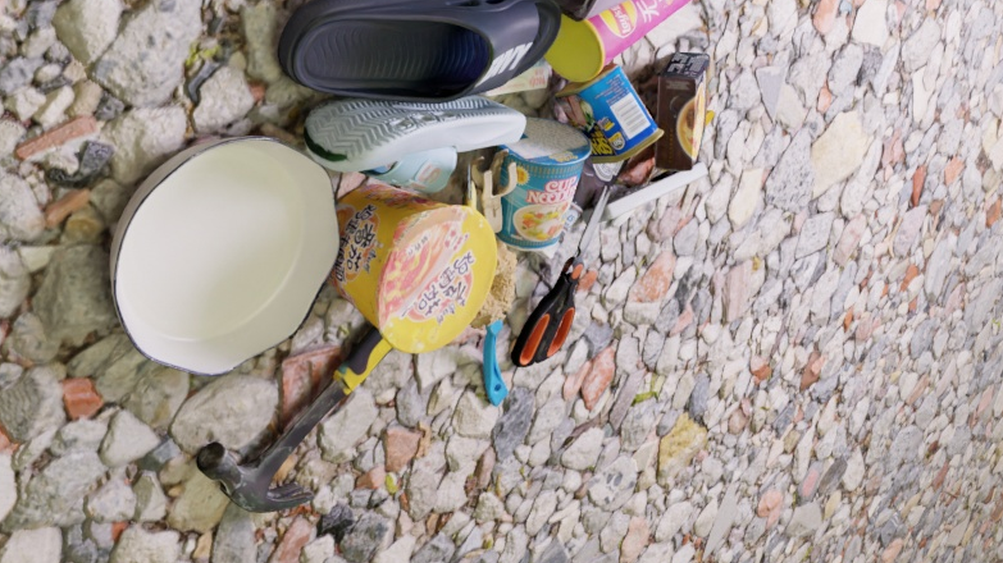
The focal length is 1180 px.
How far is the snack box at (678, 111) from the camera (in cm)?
128.7
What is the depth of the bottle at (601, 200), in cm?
124.6
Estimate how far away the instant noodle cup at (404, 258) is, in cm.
104.7
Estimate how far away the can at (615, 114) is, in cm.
116.1
